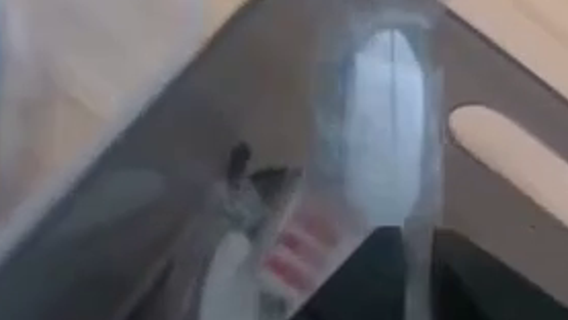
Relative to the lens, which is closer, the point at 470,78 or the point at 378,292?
the point at 378,292

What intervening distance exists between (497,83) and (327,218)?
0.039 metres

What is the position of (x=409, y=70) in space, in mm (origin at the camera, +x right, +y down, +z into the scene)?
(22, -15, 112)

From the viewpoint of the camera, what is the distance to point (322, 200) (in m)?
0.113

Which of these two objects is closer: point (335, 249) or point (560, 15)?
point (335, 249)

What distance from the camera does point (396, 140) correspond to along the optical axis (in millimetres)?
111

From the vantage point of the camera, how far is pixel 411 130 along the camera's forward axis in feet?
0.366

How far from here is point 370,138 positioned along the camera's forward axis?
11.1 cm

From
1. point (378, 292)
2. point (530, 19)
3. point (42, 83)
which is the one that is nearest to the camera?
point (378, 292)

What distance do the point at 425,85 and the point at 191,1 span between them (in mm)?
105

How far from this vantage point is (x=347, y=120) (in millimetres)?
113

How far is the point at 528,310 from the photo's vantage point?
7.3 centimetres

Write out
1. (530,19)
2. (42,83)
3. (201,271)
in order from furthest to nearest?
(530,19), (42,83), (201,271)

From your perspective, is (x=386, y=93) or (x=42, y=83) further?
(x=42, y=83)

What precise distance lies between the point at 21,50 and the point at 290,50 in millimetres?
98

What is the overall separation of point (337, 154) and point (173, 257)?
60 mm

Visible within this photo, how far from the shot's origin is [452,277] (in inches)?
3.44

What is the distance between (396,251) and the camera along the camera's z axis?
0.094 meters

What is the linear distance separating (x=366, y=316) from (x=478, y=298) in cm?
1.5

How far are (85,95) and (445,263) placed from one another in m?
0.123

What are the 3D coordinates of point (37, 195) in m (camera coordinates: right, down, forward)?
(-0.060, 0.009, 0.174)

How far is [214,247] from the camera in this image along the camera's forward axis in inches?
6.03

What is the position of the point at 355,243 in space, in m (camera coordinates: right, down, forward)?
(0.012, 0.014, 0.109)
